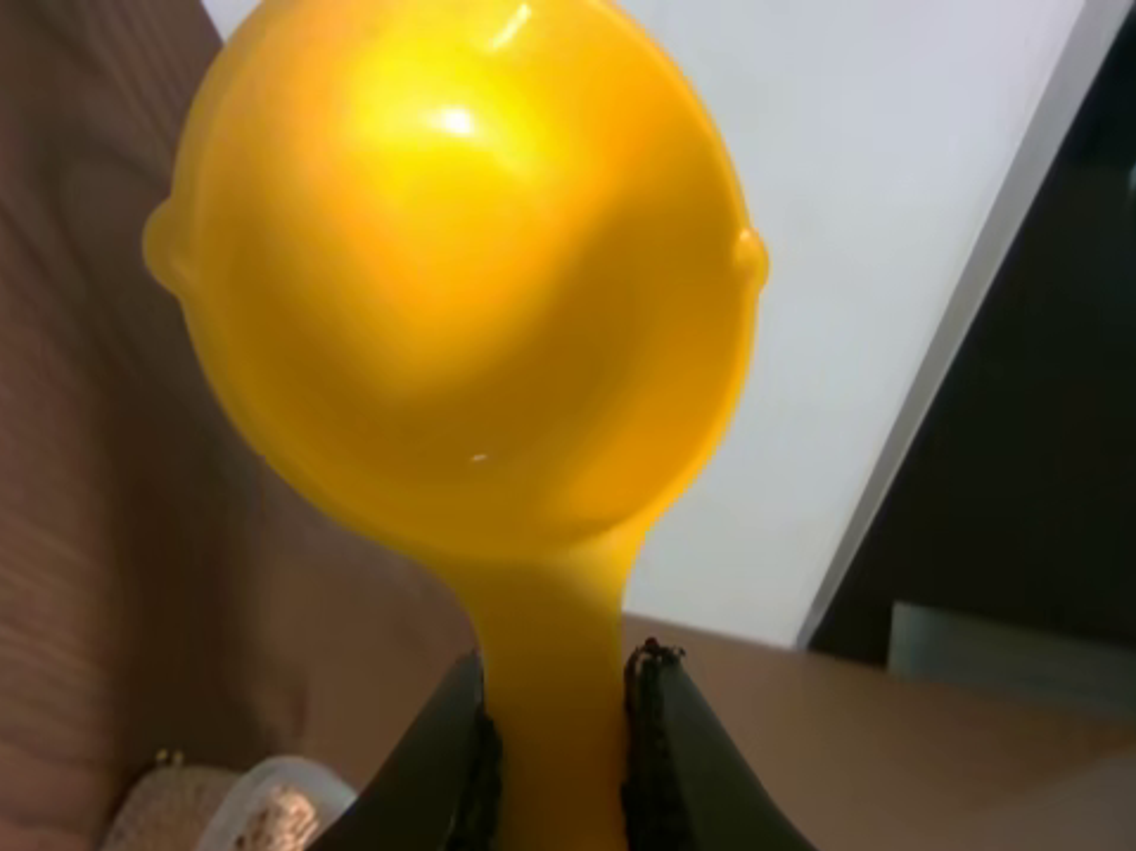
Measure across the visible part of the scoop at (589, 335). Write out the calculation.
Real span: about 6.0 cm
Opposite edges: (318, 506), (754, 233)
Span in the image = sqrt((754 - 318)^2 + (506 - 233)^2) = 514 px
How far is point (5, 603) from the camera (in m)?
0.305
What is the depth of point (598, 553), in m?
0.085
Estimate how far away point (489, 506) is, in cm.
9.0
